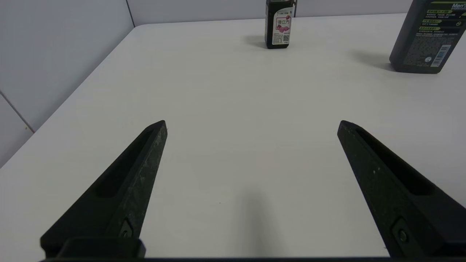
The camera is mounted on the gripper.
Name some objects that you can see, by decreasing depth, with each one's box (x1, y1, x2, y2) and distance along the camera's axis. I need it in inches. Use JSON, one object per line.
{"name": "small black bottle", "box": [265, 0, 294, 49], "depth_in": 15.7}
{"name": "small black bottle", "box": [390, 0, 466, 74], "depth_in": 12.1}

